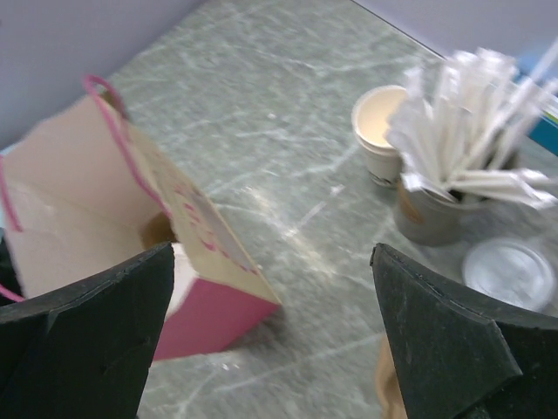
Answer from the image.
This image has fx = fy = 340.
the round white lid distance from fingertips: 39.4cm
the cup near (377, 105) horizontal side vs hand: Right
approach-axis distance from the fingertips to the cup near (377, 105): 28.6cm
